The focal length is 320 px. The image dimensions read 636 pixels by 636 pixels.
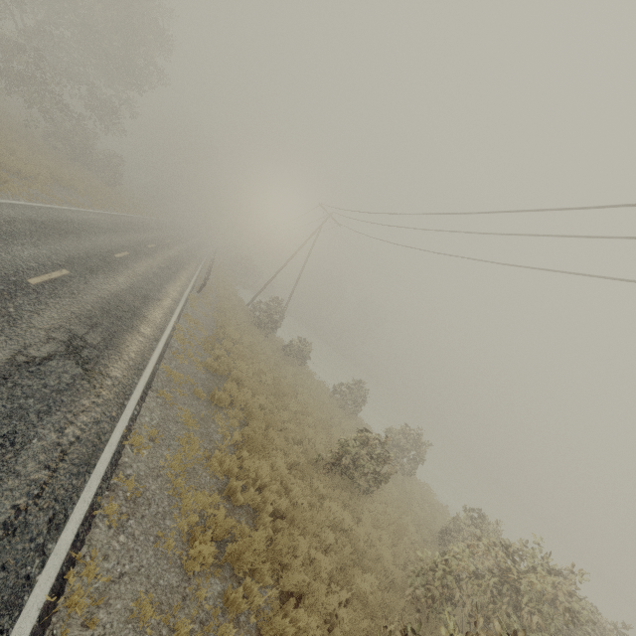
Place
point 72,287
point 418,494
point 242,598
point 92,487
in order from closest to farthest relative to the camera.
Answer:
point 92,487
point 242,598
point 72,287
point 418,494

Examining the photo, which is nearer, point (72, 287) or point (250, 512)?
point (250, 512)

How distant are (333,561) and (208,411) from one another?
523 cm

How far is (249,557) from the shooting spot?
19.1 ft

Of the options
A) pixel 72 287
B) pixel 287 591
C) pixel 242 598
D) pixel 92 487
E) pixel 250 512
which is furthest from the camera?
pixel 72 287

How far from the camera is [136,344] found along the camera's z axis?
382 inches

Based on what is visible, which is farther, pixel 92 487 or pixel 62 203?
pixel 62 203

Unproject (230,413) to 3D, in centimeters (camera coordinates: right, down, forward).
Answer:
(-289, 315, 1045)

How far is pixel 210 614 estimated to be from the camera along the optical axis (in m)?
4.81

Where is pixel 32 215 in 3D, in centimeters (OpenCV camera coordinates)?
(-1125, -405, 1252)

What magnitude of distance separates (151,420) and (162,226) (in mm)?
34838

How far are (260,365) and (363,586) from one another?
35.8 ft

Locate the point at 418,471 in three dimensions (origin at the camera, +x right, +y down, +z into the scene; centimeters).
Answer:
(788, 1199, 2483)

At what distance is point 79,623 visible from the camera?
12.1 ft

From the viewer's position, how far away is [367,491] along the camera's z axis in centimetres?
1155

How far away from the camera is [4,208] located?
447 inches

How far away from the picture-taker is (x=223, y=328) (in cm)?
1841

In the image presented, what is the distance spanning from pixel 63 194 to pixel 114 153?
18.5 meters

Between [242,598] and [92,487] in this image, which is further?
[242,598]
